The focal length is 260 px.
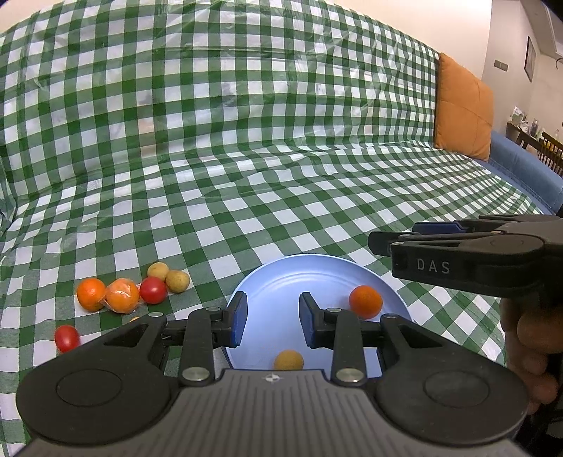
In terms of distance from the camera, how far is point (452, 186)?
61.7cm

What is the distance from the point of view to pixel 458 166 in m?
0.772

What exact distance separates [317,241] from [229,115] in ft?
1.147

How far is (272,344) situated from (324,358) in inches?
2.10

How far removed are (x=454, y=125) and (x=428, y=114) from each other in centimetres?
14.7

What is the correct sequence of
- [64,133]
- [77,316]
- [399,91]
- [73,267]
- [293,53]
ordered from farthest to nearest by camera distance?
[399,91]
[293,53]
[64,133]
[73,267]
[77,316]

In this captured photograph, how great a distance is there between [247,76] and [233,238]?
38.6 centimetres

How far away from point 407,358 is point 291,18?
696mm

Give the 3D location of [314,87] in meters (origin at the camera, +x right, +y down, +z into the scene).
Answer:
(0.101, -0.372, 0.584)

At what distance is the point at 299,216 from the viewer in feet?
1.356

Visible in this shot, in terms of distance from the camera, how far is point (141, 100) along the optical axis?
1.376 feet

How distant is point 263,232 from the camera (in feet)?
1.232

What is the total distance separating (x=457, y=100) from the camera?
2.610 ft

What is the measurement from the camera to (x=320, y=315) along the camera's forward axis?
0.349 ft

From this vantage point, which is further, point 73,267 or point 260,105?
point 260,105

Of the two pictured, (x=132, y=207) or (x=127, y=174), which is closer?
(x=132, y=207)

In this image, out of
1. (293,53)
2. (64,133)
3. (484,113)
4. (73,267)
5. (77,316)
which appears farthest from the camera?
(484,113)

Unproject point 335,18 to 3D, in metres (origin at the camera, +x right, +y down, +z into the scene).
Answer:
(0.167, -0.591, 0.521)

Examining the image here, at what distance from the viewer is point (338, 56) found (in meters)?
0.573

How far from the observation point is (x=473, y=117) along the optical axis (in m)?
0.841

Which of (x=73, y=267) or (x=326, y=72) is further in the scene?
(x=326, y=72)

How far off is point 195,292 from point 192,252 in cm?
6.3

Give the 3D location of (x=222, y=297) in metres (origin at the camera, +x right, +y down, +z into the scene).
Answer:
(-0.059, 0.071, 0.286)
